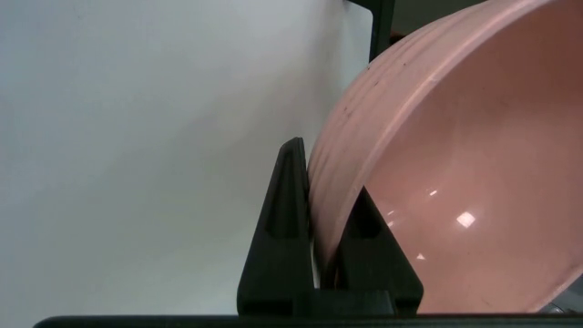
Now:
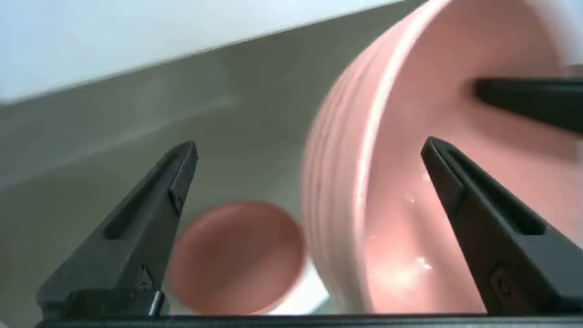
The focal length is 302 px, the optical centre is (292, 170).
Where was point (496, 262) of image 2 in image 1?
on the gripper
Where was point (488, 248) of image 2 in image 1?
on the gripper
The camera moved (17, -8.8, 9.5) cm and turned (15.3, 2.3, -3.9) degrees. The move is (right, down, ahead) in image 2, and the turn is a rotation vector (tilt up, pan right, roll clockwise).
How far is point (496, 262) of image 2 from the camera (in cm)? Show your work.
In image 1: it moves with the camera, so can't triangulate
Depth ~ 8.4 cm
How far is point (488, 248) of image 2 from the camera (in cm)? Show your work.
In image 1: it moves with the camera, so can't triangulate
Depth ~ 8.7 cm
